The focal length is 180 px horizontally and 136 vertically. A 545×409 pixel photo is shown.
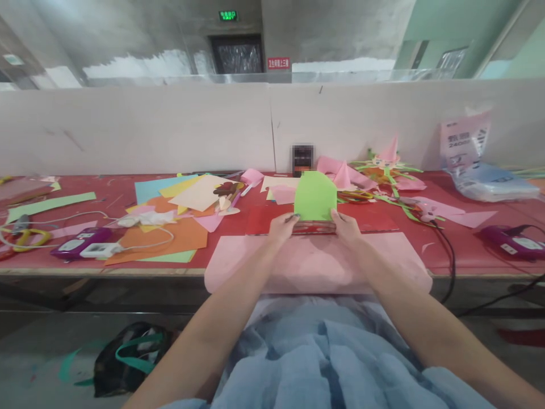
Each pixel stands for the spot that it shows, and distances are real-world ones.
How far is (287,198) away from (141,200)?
49.0 centimetres

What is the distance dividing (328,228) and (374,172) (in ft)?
1.38

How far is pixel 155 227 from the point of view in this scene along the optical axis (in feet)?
1.68

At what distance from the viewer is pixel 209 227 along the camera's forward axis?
500 mm

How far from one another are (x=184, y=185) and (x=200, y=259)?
15.58 inches

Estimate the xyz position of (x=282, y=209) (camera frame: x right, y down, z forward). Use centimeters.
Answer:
(3.1, 2.0, 55.7)

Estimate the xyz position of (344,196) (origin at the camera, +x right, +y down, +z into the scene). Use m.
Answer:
(0.240, -0.034, 0.588)

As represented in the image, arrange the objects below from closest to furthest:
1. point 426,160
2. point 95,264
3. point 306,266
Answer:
point 306,266
point 95,264
point 426,160

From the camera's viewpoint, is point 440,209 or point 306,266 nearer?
point 306,266

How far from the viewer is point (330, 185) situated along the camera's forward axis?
455 millimetres

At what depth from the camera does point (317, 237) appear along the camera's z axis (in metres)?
0.45

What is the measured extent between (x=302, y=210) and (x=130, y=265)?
0.41m

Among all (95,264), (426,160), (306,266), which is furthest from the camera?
(426,160)

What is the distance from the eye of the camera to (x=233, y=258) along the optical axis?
406mm

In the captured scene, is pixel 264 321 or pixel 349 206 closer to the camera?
pixel 264 321

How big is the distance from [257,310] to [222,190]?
1.555 feet

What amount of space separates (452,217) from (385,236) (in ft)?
0.84

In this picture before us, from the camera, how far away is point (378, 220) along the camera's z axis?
48.5 centimetres

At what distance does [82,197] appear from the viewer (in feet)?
2.30

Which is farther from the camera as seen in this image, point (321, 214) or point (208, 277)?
point (321, 214)

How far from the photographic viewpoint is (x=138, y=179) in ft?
2.70

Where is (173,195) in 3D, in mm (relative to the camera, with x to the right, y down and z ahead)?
(-339, -43, 641)

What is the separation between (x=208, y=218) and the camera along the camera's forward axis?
536 mm
